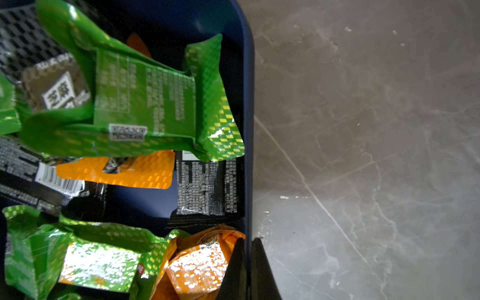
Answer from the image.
If the next step is grabbing the QR code at pixel column 122, row 132, which way, left or right in the camera image, should the gripper head?
left

To push the green packet at pixel column 159, row 107 off the farther of the photo's left and right edges, which side of it do I poke, left or right?
left

